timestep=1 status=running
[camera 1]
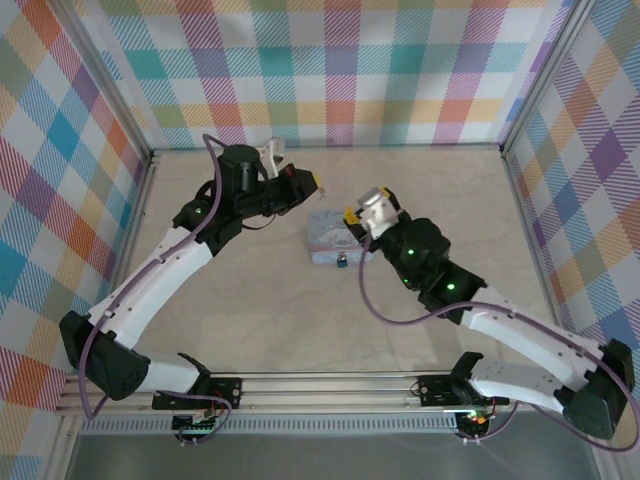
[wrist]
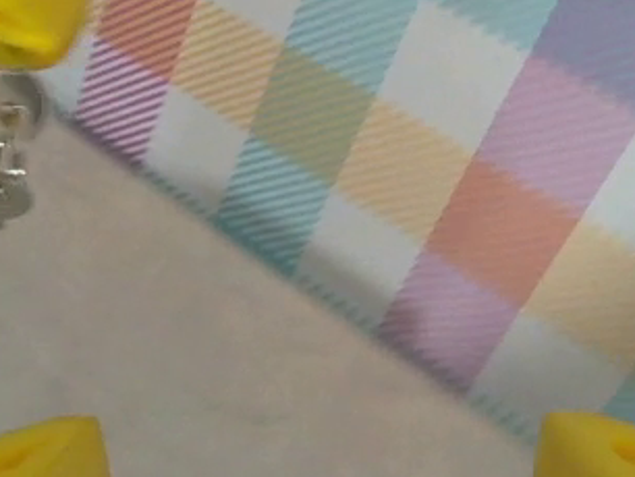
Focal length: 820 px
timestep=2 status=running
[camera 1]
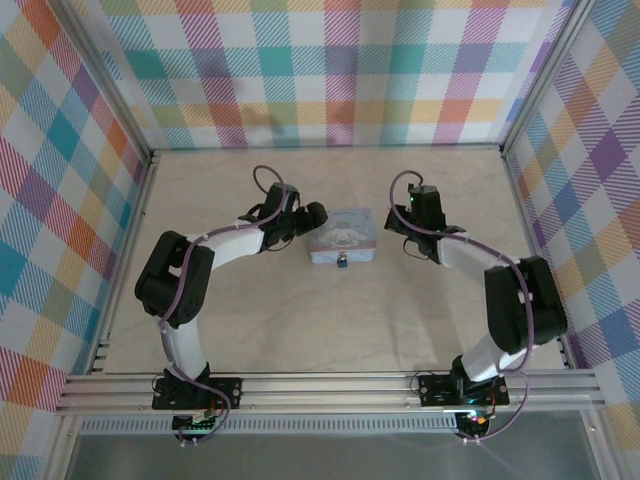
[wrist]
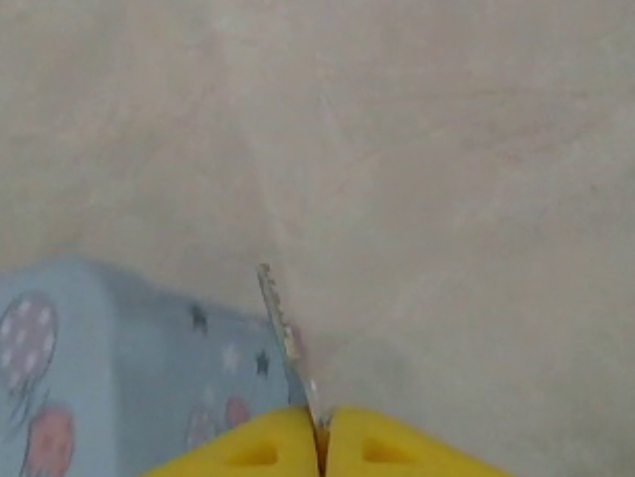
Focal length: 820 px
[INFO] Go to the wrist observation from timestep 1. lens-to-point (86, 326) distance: 559 mm
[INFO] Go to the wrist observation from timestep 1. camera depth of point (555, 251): 600 mm
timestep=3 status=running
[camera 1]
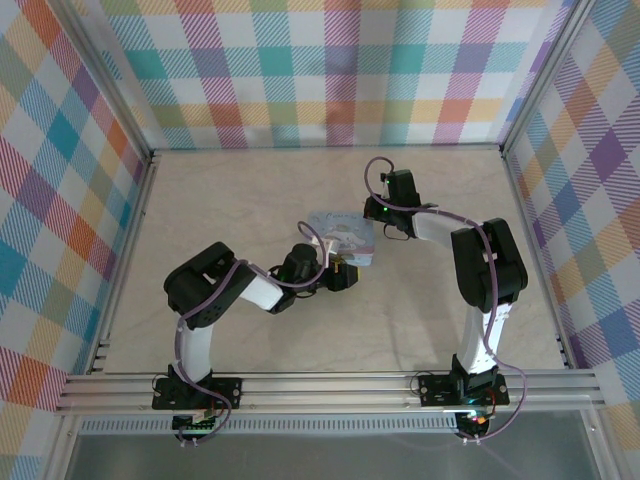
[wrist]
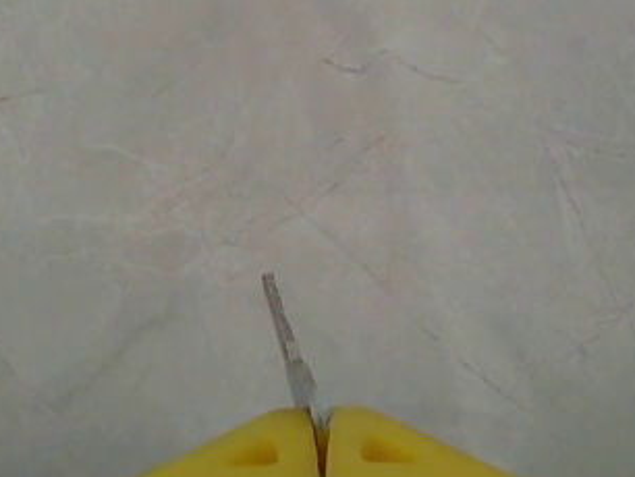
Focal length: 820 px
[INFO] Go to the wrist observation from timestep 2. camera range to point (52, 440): 143 mm
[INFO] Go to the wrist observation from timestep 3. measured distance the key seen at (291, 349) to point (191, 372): 27 mm
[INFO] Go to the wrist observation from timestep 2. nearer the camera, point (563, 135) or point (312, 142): point (563, 135)
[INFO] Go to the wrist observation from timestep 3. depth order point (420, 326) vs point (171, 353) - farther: point (171, 353)
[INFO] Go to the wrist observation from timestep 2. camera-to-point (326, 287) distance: 212 mm
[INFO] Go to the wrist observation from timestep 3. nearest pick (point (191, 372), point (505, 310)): point (505, 310)
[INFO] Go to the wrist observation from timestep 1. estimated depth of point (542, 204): 591 mm
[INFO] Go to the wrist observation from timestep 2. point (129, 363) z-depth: 144 mm
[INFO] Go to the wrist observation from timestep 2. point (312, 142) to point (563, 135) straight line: 67 mm
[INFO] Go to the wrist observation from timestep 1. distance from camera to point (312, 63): 634 mm
